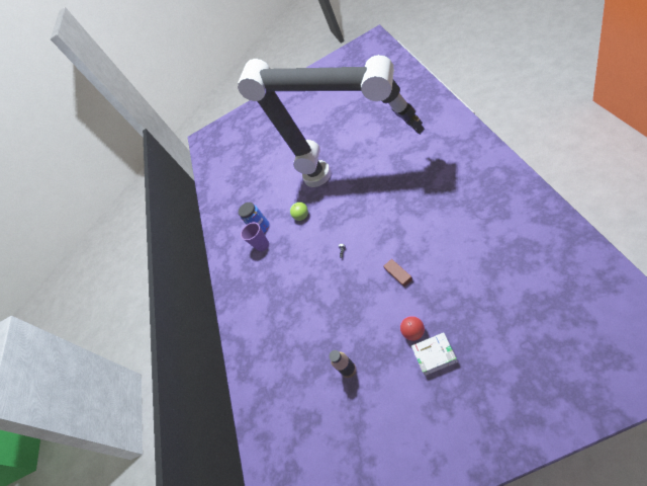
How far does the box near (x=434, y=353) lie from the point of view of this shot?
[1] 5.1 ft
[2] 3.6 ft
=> [2] 3.6 ft
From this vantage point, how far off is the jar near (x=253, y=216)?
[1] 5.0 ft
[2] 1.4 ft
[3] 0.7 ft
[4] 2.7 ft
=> [1] 5.0 ft
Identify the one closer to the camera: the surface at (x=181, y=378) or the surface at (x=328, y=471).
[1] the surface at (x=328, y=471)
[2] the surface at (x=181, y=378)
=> [1] the surface at (x=328, y=471)
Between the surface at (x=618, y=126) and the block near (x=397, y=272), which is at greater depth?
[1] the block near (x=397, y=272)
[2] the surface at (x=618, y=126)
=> [2] the surface at (x=618, y=126)
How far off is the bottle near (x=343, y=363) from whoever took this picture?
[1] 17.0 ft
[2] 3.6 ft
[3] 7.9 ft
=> [2] 3.6 ft
